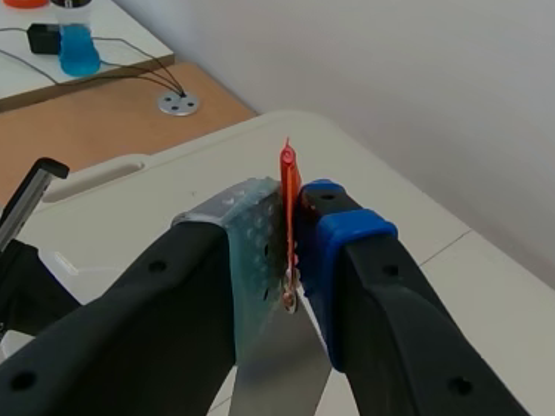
What is the distance between the camera and pixel 185,119? No need to be exact.
Answer:
104 centimeters from the camera.
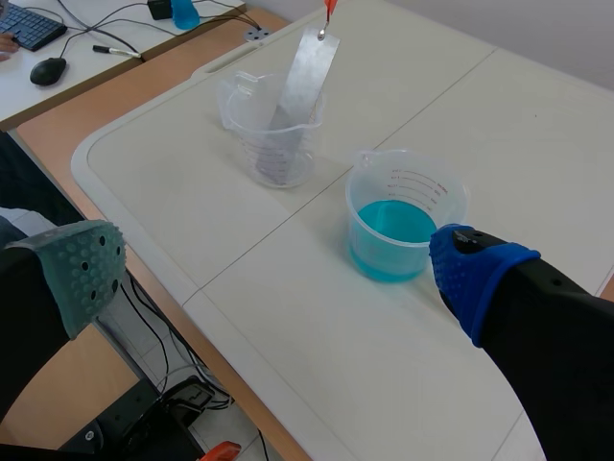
What is the distance between the camera and pixel 516,49? No need to be exact.
Answer:
65 centimeters from the camera.
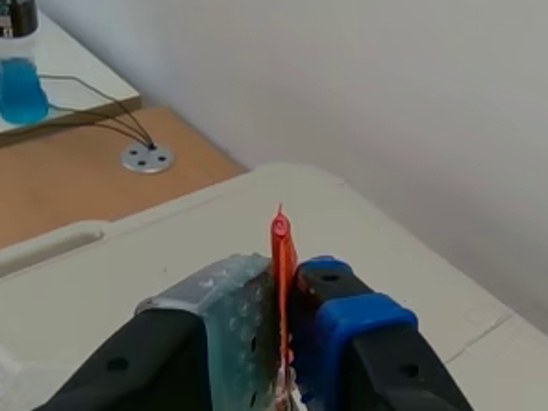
What is the distance between the camera and the orange handle at 282,280? No need to be exact.
Answer:
13 centimeters from the camera.
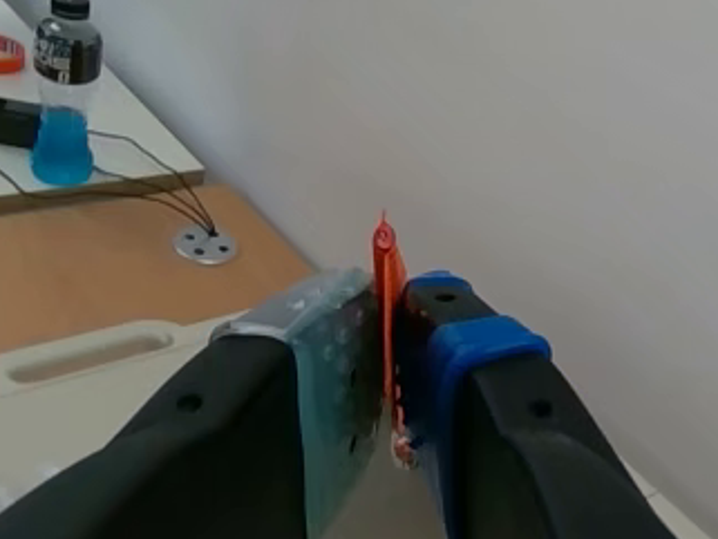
What is the distance between the camera and pixel 59,430? No need to be exact.
Answer:
52 centimeters from the camera.
